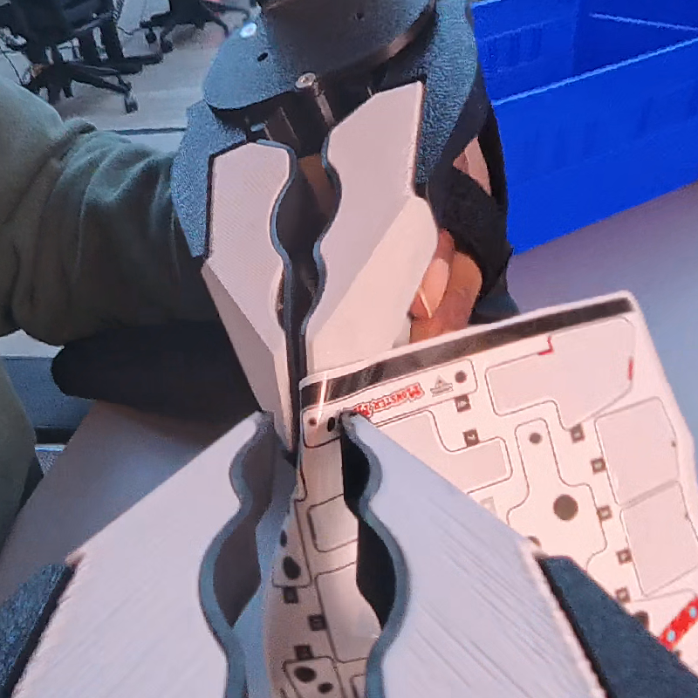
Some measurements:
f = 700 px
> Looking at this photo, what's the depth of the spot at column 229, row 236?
19.3 centimetres.
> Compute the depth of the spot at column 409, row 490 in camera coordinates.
10.8 centimetres.
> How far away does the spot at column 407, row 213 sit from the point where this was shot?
17.3 centimetres.
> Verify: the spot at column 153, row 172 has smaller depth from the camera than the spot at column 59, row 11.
Yep.
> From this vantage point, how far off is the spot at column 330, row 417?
15.0 centimetres.
